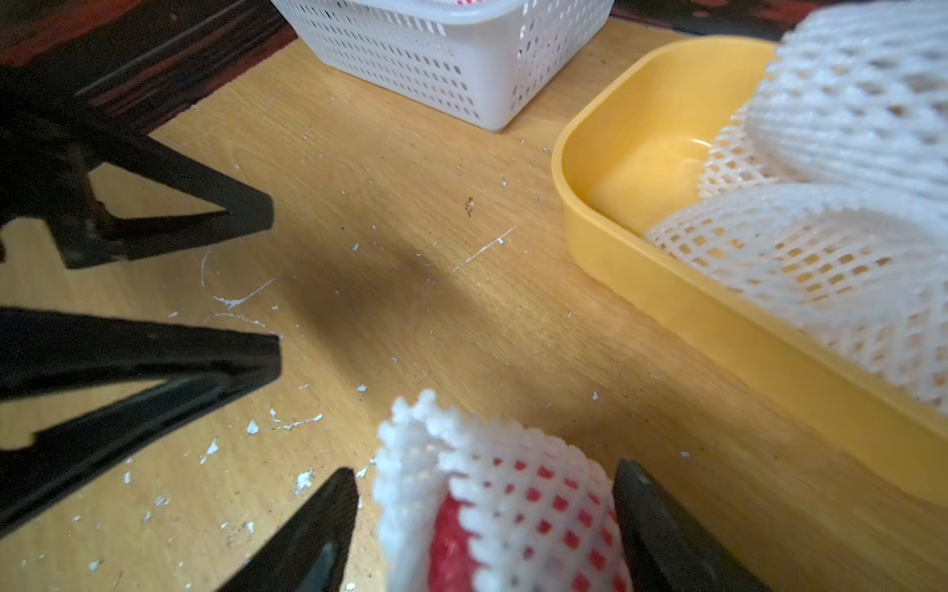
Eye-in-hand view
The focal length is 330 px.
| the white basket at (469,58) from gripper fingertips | 24.1 cm |
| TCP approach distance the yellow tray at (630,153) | 20.1 cm |
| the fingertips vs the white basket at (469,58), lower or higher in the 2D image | lower |
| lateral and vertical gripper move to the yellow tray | 10.9 cm right and 6.5 cm up |
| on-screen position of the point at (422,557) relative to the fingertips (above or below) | below |
